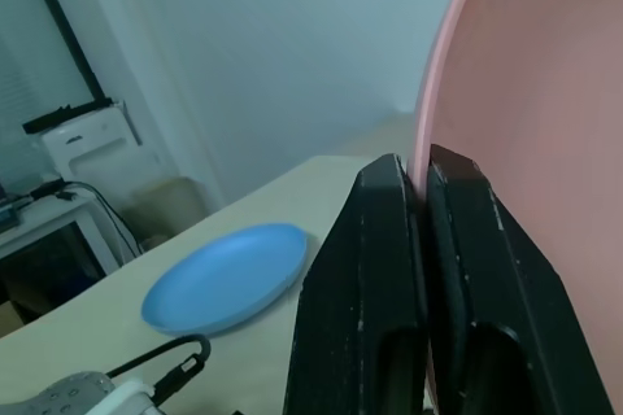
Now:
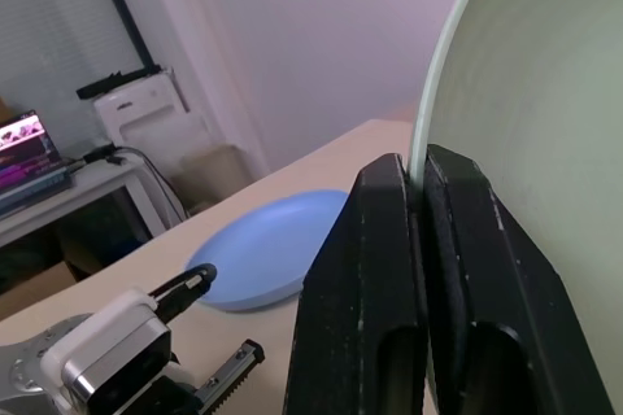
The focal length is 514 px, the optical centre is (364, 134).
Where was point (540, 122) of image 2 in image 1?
hidden
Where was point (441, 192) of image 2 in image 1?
on the gripper
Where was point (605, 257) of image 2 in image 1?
hidden
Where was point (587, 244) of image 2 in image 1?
hidden
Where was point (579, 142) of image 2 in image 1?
hidden
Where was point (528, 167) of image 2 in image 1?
hidden
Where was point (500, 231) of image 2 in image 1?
on the gripper
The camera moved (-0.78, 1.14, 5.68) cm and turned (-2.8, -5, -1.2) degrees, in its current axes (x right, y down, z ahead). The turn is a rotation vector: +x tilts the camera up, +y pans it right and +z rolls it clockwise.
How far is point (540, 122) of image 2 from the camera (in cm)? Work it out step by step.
In image 1: hidden, so can't triangulate
Depth ~ 12.6 cm
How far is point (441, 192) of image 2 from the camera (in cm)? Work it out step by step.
In image 1: it moves with the camera, so can't triangulate
Depth ~ 7.7 cm
